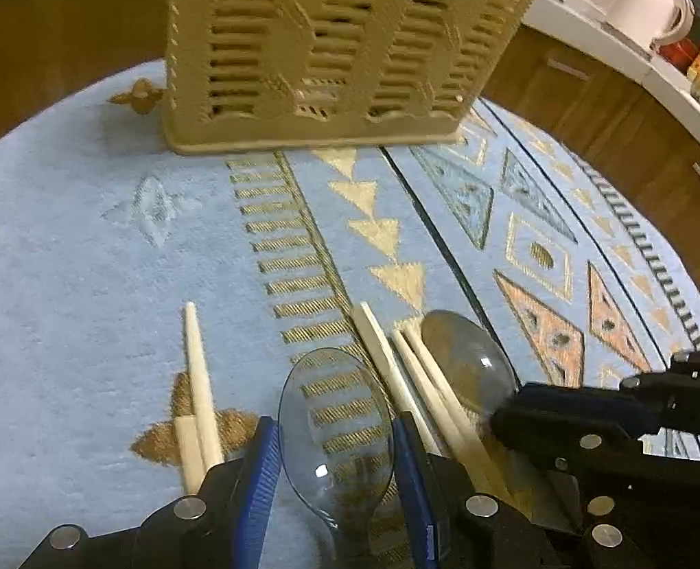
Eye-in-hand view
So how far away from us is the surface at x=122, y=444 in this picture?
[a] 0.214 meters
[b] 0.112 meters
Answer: b
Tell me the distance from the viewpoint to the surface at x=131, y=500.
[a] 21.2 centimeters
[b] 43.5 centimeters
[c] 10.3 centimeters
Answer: c
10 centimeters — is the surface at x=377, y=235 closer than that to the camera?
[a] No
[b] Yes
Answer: a
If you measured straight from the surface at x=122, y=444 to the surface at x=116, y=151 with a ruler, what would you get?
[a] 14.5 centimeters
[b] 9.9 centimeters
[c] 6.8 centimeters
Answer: a
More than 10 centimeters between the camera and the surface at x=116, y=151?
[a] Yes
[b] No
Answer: a
